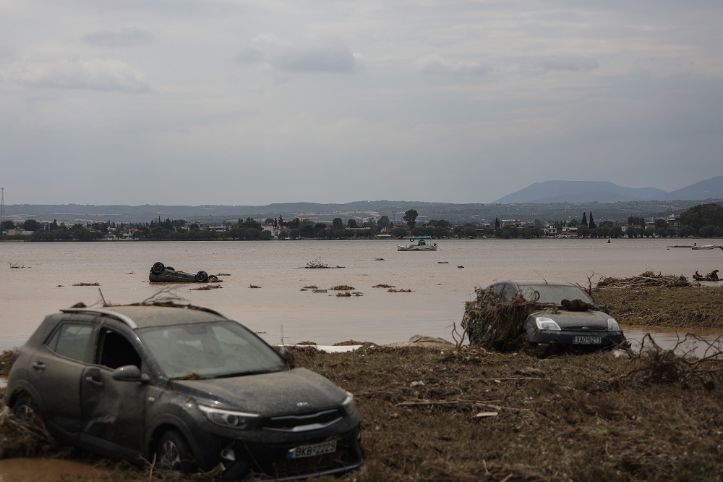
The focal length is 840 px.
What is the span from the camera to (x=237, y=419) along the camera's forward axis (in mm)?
6785

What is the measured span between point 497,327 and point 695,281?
1381 inches

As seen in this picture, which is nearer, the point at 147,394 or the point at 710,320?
the point at 147,394

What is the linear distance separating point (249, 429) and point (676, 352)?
1147 centimetres

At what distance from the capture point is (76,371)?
8039 millimetres

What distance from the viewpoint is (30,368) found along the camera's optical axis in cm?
859

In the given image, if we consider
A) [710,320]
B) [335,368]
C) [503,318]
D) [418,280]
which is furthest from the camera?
[418,280]

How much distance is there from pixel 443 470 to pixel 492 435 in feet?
4.74

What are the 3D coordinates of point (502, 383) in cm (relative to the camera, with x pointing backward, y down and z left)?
(-1049, 178, -176)

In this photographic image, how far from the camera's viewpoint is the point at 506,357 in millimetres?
13008

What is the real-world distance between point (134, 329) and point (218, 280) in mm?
53177

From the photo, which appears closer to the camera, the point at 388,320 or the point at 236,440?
the point at 236,440

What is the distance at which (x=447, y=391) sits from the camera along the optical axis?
32.7 feet

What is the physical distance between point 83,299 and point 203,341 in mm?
39291

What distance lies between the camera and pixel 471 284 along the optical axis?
54250 millimetres

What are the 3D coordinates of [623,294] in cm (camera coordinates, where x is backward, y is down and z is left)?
(-2827, 182, -885)

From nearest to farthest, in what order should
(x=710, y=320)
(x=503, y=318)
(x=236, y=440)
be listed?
(x=236, y=440), (x=503, y=318), (x=710, y=320)

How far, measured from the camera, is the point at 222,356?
26.3ft

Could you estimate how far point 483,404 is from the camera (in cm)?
938

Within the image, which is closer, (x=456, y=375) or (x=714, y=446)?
(x=714, y=446)

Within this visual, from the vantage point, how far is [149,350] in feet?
25.0

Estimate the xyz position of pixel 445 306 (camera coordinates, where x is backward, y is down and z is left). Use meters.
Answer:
(-35.16, 2.75, -3.54)

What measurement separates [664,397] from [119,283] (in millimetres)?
55701
